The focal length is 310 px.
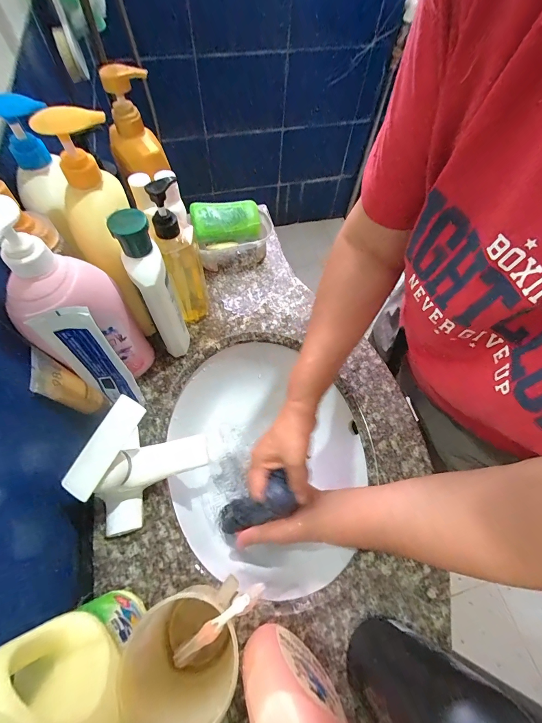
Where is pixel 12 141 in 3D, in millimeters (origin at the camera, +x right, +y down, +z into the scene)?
(-271, -230, 323)

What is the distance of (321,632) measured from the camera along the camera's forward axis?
338mm

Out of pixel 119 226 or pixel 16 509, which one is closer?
pixel 119 226

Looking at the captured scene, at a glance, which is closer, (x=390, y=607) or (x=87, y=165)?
(x=87, y=165)

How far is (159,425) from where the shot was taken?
0.439 m

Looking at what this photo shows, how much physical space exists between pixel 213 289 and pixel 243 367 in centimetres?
15.5

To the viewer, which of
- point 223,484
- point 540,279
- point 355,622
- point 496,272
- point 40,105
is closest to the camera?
point 540,279

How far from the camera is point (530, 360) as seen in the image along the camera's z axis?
22.8 cm

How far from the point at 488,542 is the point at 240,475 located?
1.217ft

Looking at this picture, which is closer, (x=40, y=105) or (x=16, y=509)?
(x=40, y=105)

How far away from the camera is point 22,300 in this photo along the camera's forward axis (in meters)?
0.286

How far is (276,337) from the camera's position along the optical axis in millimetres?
516

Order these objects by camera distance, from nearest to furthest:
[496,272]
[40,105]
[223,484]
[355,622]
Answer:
[496,272], [40,105], [355,622], [223,484]

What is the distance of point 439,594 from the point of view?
1.170 feet

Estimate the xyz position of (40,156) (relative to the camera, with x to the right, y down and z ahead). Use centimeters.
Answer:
(-25.6, -22.8, 34.3)

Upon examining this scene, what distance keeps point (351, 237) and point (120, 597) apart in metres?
0.455

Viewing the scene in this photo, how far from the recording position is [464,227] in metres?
0.223

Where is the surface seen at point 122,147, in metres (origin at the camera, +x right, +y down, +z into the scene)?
(-0.194, -0.279, 0.402)

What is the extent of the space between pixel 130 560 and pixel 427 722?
12.28 inches

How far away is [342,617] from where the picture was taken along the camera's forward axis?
345 mm

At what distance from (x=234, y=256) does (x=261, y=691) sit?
573mm

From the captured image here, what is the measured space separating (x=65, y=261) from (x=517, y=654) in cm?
153.4

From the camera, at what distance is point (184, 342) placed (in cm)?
47.5
